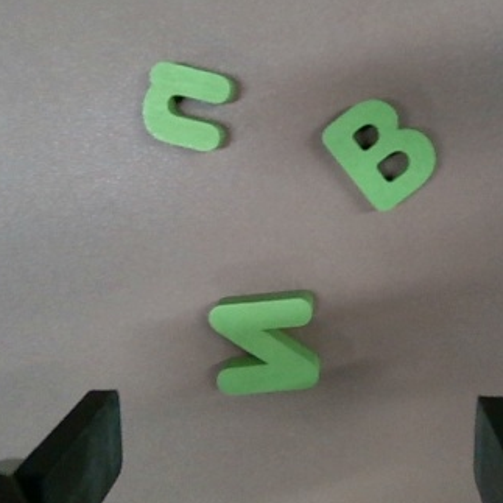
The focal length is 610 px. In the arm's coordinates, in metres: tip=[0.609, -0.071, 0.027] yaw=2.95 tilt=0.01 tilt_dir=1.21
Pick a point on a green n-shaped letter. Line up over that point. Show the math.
Green n-shaped letter: at (281, 365)
Going straight down, the gripper lands at: (303, 388)
Gap right in the picture ≈ -0.007 m
Gap up in the picture ≈ 0.008 m
Picture right, in the arm's axes = (cos(yaw), sin(yaw)) = (cos(2.95), sin(2.95)) = (-0.982, 0.190)
Picture up, in the arm's axes = (-sin(yaw), cos(yaw)) = (-0.190, -0.982)
Move = gap right · picture right + gap up · picture up = -0.007 · (-0.982, 0.190) + 0.008 · (-0.190, -0.982) = (0.005, -0.009) m
Target = tip + move = (0.609, -0.071) + (0.005, -0.009) = (0.614, -0.080) m
Length of the move = √(0.005² + (-0.009)²) = 0.010 m
Lined up before moving (within 0.02 m)? 0.010 < 0.02, so yes
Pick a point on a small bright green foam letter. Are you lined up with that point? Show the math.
Small bright green foam letter: at (178, 81)
Going straight down, the gripper lands at: (303, 388)
Gap right in the picture ≈ -0.034 m
Gap up in the picture ≈ 0.095 m
Picture right, in the arm's axes = (cos(yaw), sin(yaw)) = (cos(2.95), sin(2.95)) = (-0.982, 0.190)
Picture up, in the arm's axes = (-sin(yaw), cos(yaw)) = (-0.190, -0.982)
Move = gap right · picture right + gap up · picture up = -0.034 · (-0.982, 0.190) + 0.095 · (-0.190, -0.982) = (0.015, -0.100) m
Target = tip + move = (0.609, -0.071) + (0.015, -0.100) = (0.624, -0.171) m
Length of the move = √(0.015² + (-0.100)²) = 0.101 m
Lined up (within 0.02 m)? 0.101 ≥ 0.02, so no
